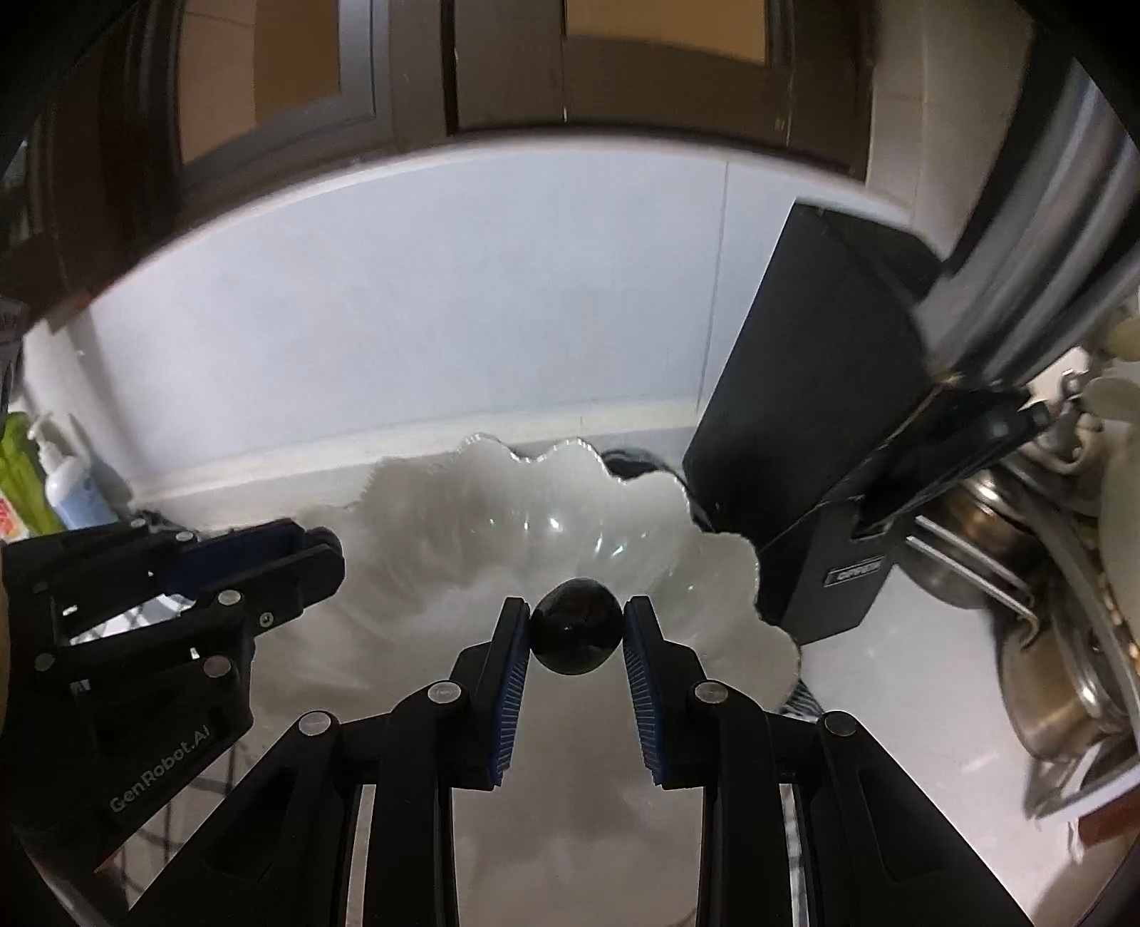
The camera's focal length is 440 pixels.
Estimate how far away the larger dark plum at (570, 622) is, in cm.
11.9
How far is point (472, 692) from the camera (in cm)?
7.9
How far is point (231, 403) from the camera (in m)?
0.261
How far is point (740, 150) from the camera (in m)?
0.244
